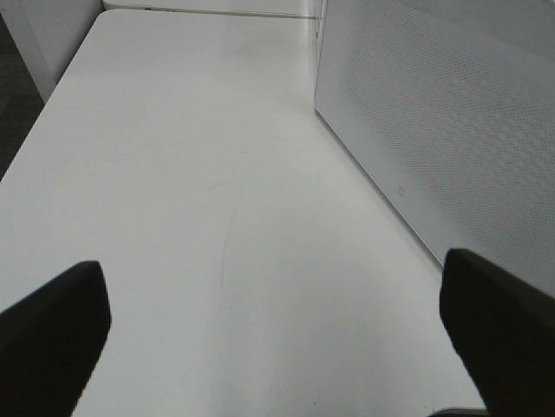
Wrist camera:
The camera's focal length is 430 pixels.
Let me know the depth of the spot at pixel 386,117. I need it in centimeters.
approx. 41.5 cm
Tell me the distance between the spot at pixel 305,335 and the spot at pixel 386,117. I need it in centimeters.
approx. 21.6 cm
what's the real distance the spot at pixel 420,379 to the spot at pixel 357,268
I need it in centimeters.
approx. 10.4 cm
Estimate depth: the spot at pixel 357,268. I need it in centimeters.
approx. 40.3 cm
